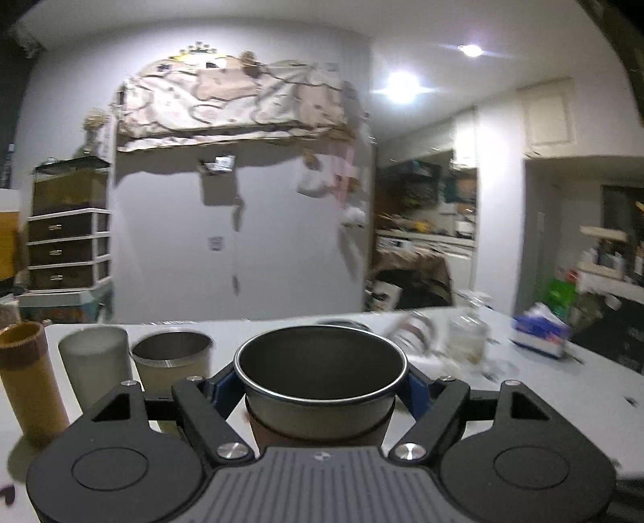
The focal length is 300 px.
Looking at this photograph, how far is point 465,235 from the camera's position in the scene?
2080mm

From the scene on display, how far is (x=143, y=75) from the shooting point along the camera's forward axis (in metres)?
0.839

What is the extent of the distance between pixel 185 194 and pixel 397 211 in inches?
114.90

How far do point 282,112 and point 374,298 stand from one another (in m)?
0.918

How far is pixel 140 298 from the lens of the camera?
1.078 m

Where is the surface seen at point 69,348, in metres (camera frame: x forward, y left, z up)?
(0.195, 0.224, -0.048)

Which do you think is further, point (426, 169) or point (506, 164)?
point (426, 169)

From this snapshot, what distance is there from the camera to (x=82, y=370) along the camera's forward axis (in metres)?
0.195

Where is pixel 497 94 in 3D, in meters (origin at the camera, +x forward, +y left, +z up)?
(1.431, -1.196, 1.350)

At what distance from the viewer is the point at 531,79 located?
109.3 cm

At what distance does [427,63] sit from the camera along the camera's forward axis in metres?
1.277

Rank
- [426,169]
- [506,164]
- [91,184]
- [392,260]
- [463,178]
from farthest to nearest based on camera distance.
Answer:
[426,169] > [463,178] > [506,164] > [392,260] > [91,184]

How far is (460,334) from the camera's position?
420 mm

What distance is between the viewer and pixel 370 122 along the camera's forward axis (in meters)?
1.183

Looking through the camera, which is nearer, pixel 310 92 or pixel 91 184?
pixel 91 184

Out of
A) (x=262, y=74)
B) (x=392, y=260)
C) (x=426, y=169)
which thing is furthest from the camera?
(x=426, y=169)

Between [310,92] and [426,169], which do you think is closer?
[310,92]

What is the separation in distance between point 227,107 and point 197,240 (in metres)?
0.555

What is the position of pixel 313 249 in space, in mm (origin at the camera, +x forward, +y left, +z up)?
(1250, 29, 185)

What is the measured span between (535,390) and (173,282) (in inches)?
47.55

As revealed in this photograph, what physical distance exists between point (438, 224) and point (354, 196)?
206.4cm

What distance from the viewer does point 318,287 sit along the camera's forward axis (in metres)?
1.292

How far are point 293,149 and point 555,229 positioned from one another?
1.823 metres
